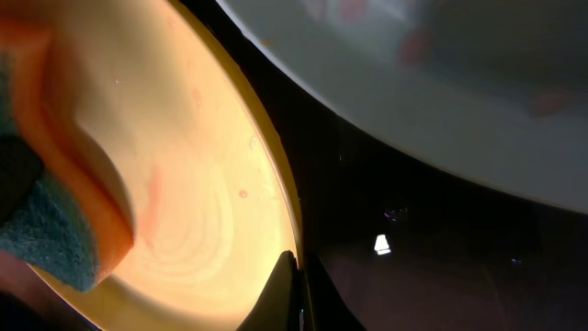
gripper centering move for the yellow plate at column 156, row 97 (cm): left by 5, up by 5
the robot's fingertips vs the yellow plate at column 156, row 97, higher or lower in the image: lower
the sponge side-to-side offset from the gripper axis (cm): left by 9
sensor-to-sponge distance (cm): 12
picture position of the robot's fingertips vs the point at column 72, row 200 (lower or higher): lower
